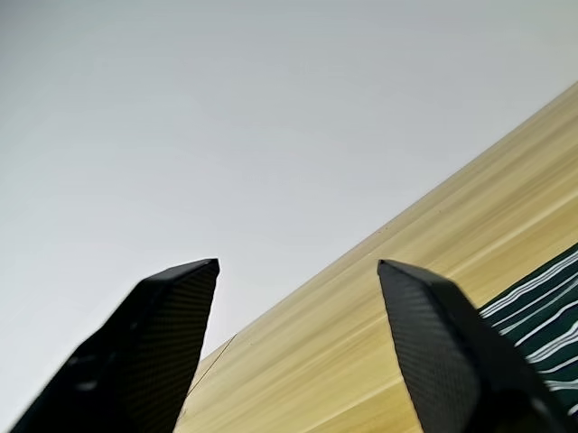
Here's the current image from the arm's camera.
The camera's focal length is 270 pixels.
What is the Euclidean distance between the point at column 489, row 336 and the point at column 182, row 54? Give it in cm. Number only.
68.3
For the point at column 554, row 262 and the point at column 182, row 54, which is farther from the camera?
point at column 182, row 54
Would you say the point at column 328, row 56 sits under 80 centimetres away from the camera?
Yes.
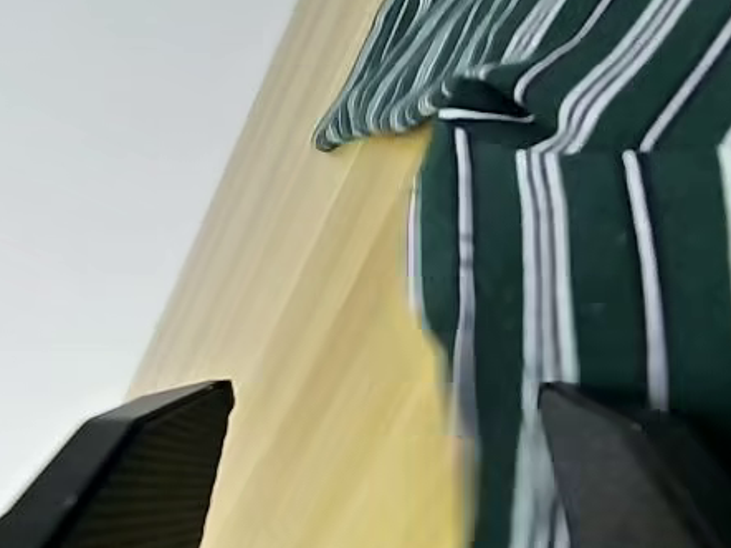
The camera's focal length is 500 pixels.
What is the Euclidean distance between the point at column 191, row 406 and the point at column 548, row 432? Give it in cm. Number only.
6.4
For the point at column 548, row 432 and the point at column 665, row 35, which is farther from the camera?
point at column 665, row 35
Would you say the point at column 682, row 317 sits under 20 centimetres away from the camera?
Yes.
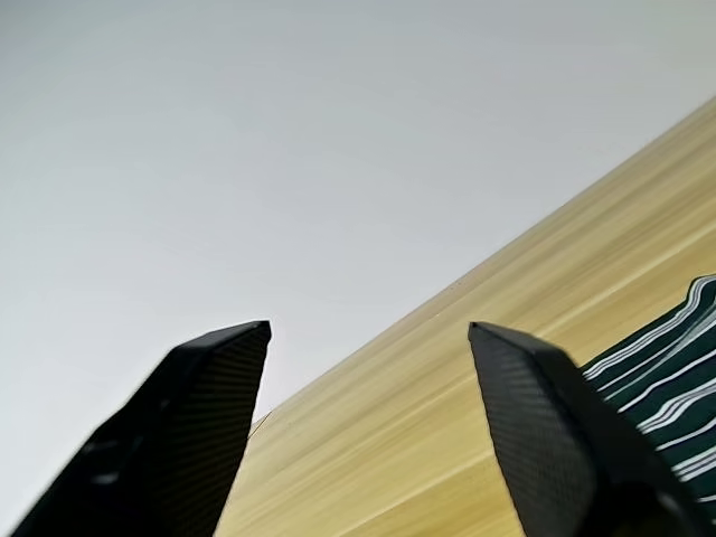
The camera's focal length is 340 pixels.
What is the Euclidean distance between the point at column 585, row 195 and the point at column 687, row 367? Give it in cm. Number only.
41.2
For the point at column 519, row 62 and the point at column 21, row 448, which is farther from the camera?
point at column 21, row 448
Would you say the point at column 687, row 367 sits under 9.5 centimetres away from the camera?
No.
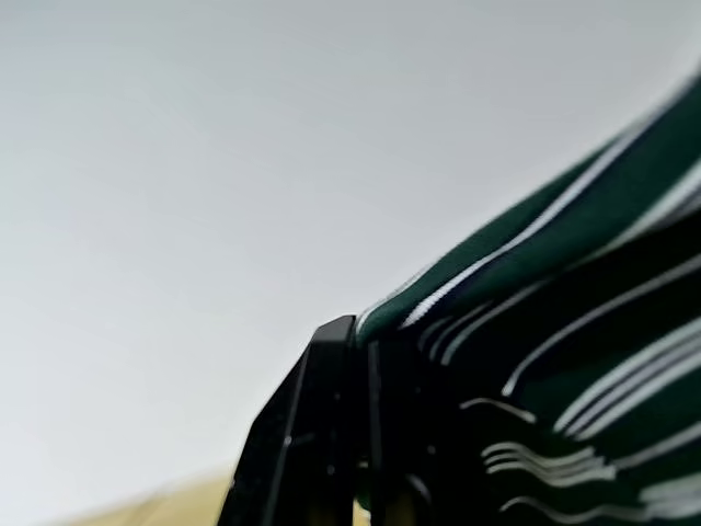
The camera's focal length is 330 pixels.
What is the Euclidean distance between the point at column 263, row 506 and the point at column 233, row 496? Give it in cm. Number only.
0.6
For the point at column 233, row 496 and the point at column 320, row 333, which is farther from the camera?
point at column 320, row 333
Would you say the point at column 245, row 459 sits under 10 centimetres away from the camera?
Yes.
